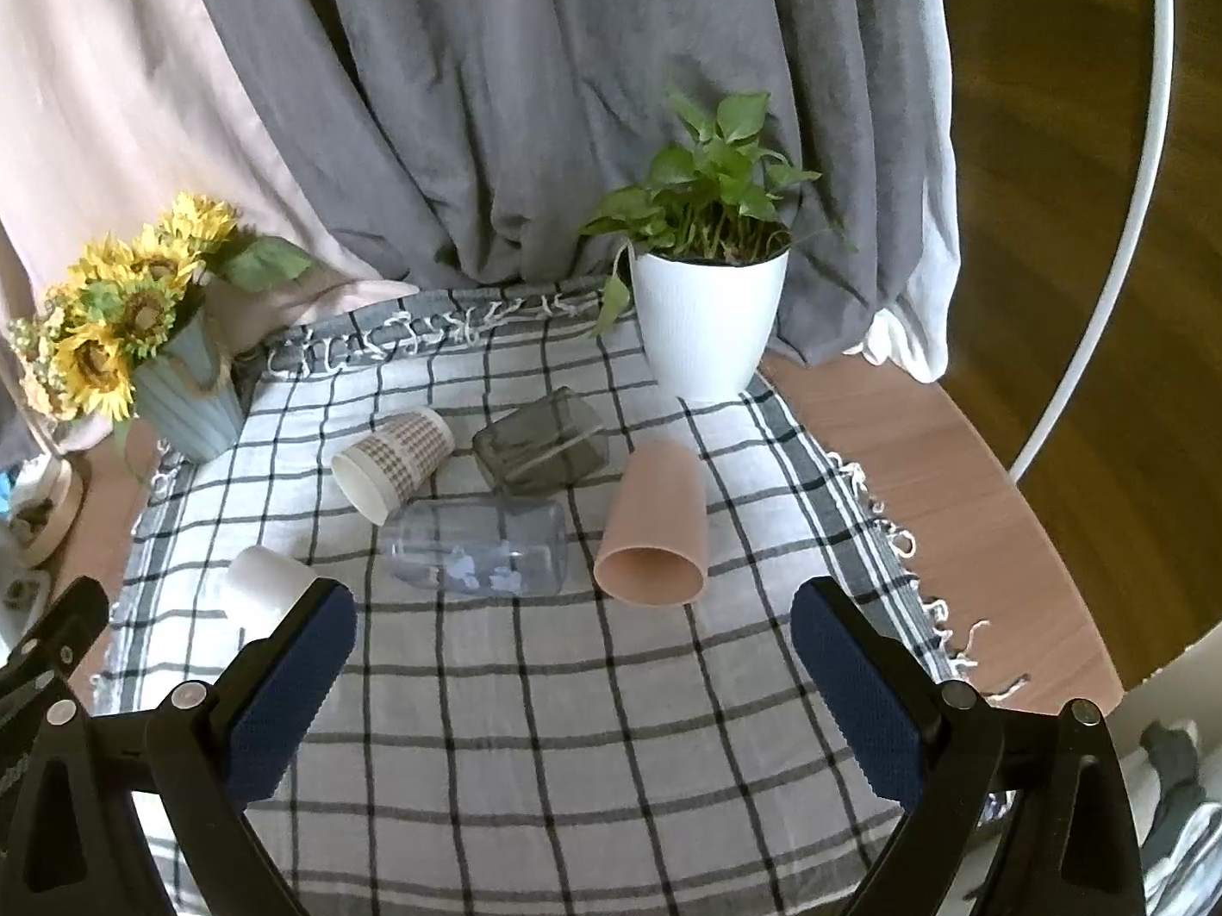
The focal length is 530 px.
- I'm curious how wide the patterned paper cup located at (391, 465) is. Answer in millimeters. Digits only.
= 62
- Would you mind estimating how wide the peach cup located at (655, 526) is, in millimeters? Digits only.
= 69
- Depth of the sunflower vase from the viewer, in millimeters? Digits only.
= 446
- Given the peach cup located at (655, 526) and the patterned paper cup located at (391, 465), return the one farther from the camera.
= patterned paper cup
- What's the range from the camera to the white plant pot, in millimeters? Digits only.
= 417
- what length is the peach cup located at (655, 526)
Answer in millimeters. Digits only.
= 119
